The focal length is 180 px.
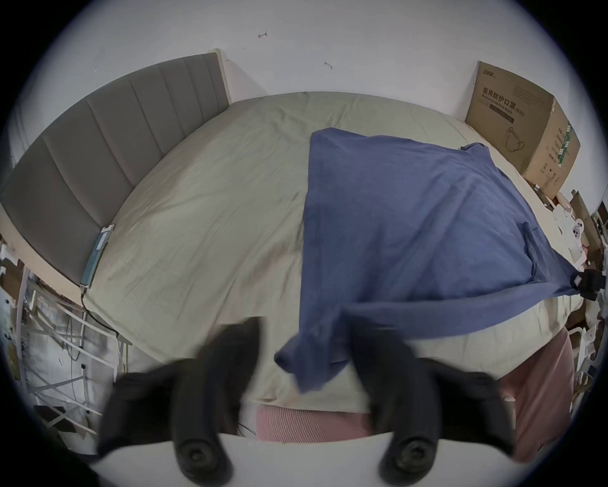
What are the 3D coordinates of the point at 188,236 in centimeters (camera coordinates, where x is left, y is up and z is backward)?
(16.7, 1.1, -22.7)

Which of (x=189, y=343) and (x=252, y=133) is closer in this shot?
(x=189, y=343)

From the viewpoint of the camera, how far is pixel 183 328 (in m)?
0.15

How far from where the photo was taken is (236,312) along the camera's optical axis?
6.51 inches

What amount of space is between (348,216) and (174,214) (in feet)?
0.94

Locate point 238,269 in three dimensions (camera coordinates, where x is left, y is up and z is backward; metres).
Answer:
(0.074, -0.028, -0.194)

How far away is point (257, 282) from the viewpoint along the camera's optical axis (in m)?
0.18

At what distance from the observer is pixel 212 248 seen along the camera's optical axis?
21.3 centimetres

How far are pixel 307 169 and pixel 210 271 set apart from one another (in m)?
0.22

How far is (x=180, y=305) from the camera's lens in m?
0.17

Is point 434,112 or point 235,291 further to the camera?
point 434,112

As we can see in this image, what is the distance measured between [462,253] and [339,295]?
7.52 inches

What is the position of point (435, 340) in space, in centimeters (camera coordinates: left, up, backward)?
(-13.9, -10.1, -13.9)

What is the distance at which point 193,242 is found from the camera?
22.1 centimetres

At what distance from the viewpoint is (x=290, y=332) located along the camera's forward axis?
0.15 metres

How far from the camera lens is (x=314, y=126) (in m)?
0.41

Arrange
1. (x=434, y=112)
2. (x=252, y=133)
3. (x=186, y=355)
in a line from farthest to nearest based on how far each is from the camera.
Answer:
(x=434, y=112) → (x=252, y=133) → (x=186, y=355)

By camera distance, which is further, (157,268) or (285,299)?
(157,268)

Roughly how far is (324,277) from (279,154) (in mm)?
268

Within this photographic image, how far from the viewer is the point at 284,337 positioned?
152mm

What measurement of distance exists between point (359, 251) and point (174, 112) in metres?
0.77

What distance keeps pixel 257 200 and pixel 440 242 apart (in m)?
0.27

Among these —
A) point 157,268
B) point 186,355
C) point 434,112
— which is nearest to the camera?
point 186,355
